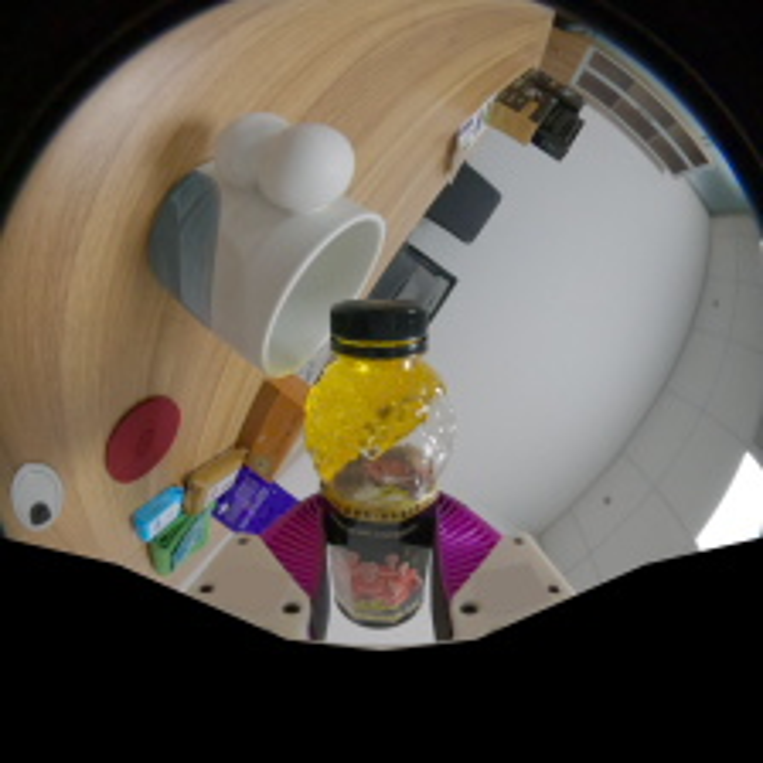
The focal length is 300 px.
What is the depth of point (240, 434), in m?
0.403
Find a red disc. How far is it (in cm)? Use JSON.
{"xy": [141, 437], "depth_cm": 17.0}
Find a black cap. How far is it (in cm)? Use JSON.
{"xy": [376, 332], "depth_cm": 9.4}
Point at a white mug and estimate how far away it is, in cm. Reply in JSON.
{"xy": [318, 270], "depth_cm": 16.4}
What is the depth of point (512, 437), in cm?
173.3
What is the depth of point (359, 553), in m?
0.110
